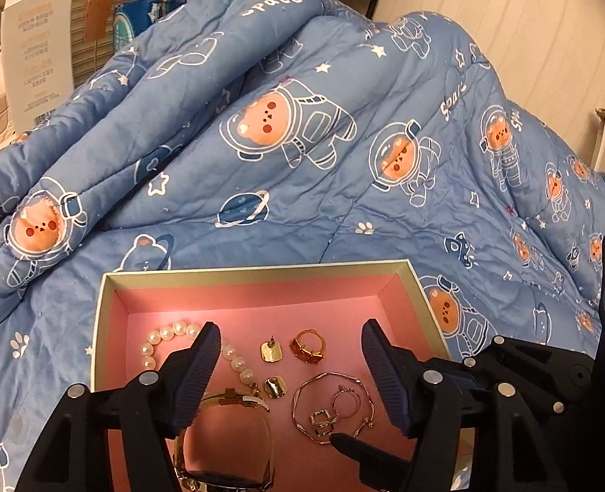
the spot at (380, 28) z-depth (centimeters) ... 20.0
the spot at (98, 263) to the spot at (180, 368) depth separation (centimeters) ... 8.4
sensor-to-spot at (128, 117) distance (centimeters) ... 15.1
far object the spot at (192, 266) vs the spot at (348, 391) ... spot at (192, 266)
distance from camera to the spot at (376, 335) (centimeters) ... 9.8
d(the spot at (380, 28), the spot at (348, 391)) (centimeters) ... 32.3
